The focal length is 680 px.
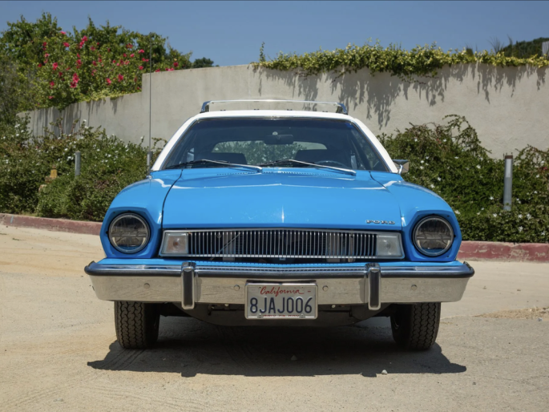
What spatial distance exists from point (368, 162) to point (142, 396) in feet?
8.18

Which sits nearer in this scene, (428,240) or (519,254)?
(428,240)

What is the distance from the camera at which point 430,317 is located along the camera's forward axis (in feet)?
13.1

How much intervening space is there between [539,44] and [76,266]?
9509 mm

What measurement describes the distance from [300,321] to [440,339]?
147 centimetres

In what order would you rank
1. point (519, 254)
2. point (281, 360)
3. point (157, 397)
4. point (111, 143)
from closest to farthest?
point (157, 397) → point (281, 360) → point (519, 254) → point (111, 143)

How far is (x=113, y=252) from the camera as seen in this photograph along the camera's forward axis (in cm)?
363

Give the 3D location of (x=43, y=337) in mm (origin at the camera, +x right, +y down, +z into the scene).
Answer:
(-1521, 869, 4495)

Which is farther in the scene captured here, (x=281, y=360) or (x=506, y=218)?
(x=506, y=218)

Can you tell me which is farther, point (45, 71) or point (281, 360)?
point (45, 71)

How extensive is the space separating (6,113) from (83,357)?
18.4m

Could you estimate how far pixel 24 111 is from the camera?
758 inches

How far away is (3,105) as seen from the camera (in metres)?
21.0

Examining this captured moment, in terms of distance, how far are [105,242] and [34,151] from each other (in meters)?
11.5

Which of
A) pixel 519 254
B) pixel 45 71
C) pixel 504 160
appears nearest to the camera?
pixel 519 254

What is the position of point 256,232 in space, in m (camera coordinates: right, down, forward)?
(-0.10, 0.14, 3.57)

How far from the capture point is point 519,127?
11.3 metres

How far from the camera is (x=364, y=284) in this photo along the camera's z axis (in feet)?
11.2

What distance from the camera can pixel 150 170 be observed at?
489 cm

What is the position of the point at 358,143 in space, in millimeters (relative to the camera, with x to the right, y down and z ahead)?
(646, -477, 5239)

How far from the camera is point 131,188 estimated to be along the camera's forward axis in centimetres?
399

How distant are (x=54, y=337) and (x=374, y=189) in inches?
91.2

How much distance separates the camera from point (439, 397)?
3346 mm
